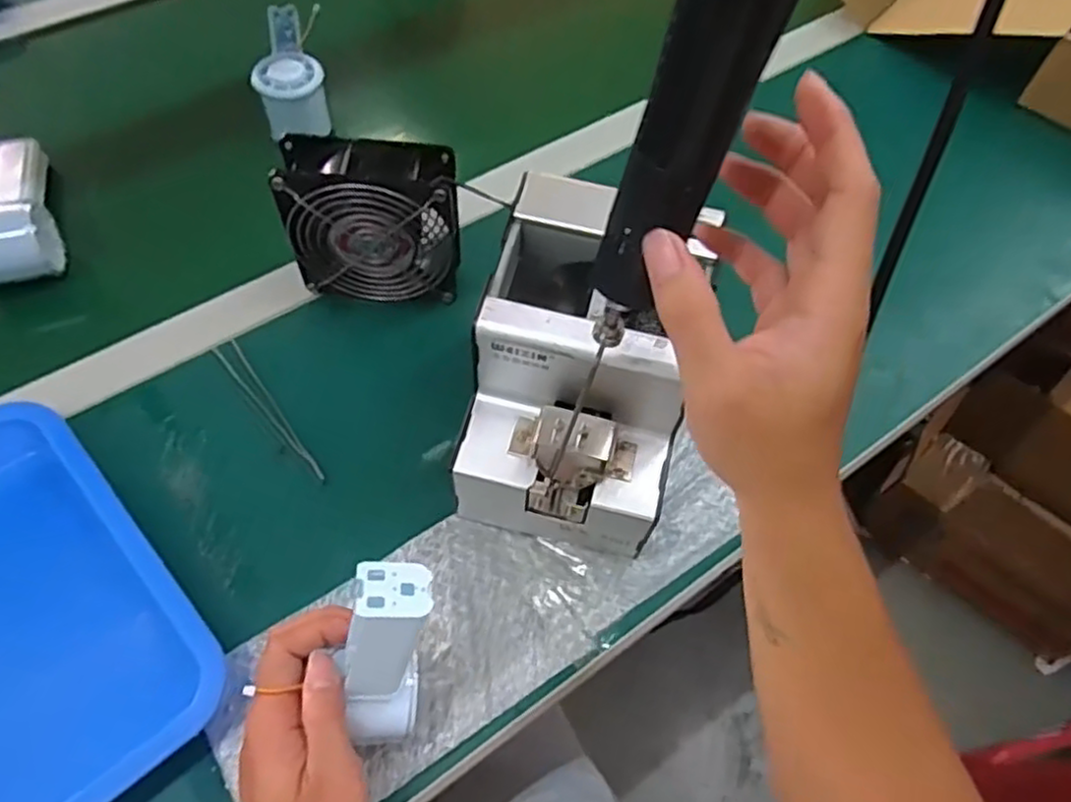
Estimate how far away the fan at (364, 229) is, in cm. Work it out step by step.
Edges: (270, 189), (457, 189)
True size ≈ 13.5 cm
Size in pixels = 457 - 270 = 187 px
Focal length ≈ 720 px
Distance from the camera = focal length · true size / size in pixels = 720 · 13.5 / 187 = 52.0 cm
